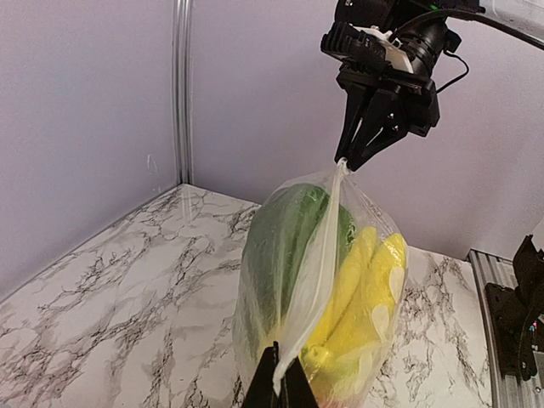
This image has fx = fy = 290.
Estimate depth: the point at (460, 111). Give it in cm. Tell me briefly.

About 43.4 centimetres.

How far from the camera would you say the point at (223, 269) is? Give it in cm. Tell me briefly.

About 44.7 centimetres.

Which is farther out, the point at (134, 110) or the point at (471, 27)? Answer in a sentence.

That's the point at (134, 110).

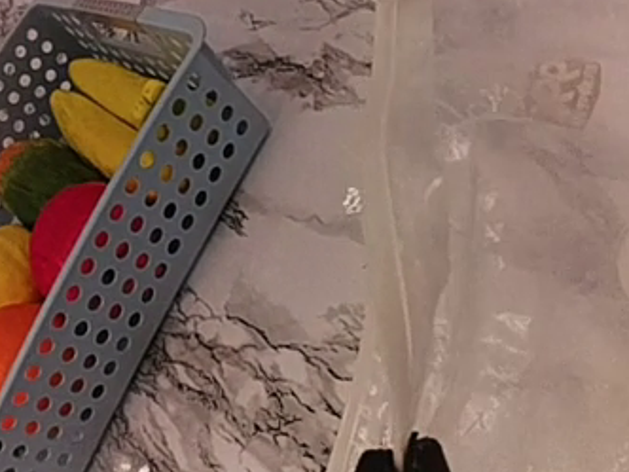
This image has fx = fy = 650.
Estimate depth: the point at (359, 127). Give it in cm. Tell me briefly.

About 34.4 centimetres.

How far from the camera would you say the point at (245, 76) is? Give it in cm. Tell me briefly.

About 40.4 centimetres.

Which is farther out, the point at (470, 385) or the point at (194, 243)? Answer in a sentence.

That's the point at (194, 243).

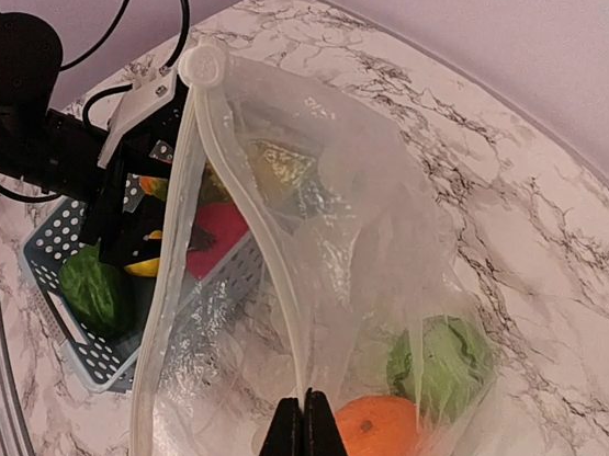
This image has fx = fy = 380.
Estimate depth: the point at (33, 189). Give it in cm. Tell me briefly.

About 49.9 centimetres.

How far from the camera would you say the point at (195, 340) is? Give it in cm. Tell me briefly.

About 32.5 centimetres.

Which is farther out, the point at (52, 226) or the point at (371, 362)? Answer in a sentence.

That's the point at (52, 226).

